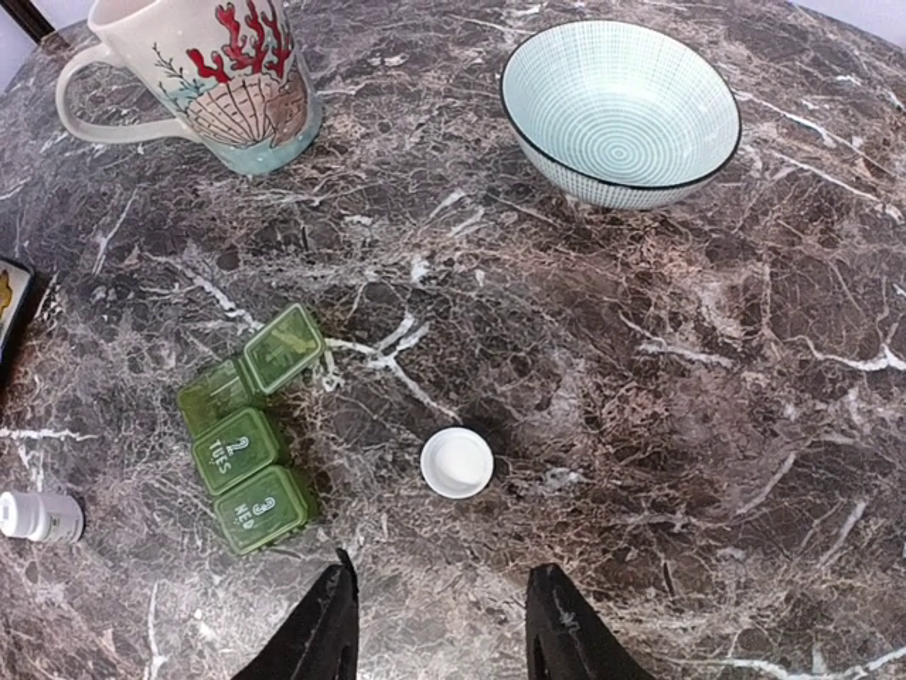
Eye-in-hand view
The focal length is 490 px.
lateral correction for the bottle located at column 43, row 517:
Left
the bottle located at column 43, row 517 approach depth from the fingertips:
7.1 centimeters
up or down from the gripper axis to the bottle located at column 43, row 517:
Down
